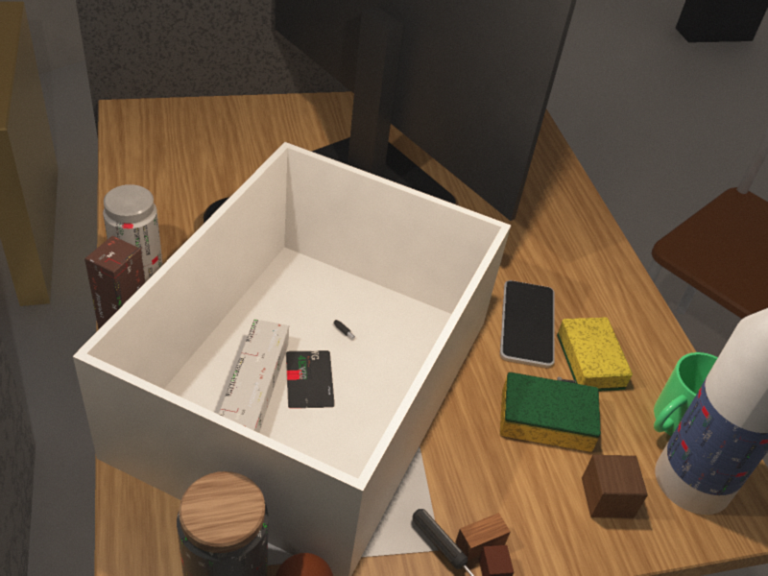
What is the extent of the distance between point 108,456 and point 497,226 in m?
0.499

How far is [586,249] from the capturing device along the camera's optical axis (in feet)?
4.069

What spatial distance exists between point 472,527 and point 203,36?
2.867 ft

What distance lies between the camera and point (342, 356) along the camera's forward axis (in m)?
1.044

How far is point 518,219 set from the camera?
127.2 cm

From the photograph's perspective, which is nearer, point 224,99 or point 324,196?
point 324,196

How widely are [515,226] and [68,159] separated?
6.350 ft

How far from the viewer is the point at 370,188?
1038 millimetres

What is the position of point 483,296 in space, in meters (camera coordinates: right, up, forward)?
(0.117, -0.010, 1.001)

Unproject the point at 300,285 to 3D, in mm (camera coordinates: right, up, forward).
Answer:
(-111, 3, 1122)

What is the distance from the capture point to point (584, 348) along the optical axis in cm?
105.6

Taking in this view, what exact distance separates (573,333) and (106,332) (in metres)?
0.566

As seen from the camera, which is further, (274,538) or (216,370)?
(216,370)

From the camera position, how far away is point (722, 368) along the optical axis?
2.733 ft

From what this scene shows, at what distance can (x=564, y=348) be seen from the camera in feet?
3.575

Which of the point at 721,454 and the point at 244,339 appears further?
the point at 244,339

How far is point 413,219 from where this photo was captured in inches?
40.94

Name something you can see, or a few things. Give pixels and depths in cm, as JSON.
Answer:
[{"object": "jar", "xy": [223, 527], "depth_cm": 72.4}, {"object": "box", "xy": [255, 374], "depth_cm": 96.6}]
